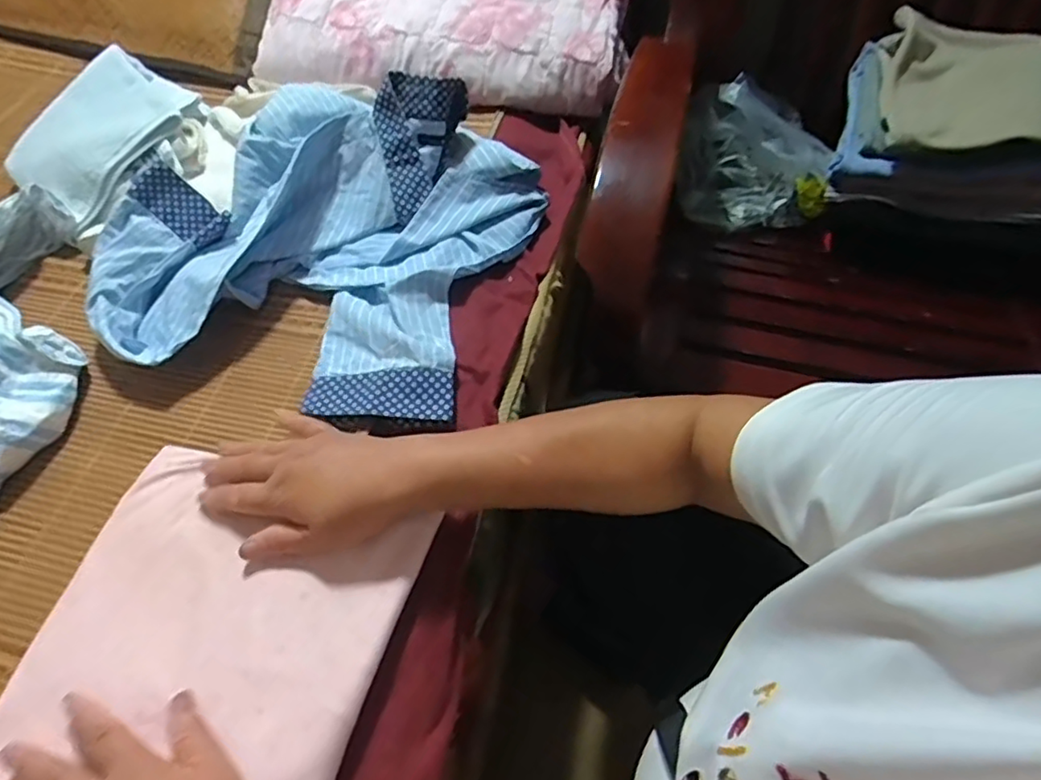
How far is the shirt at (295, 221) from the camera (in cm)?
60.8
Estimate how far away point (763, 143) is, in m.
0.793
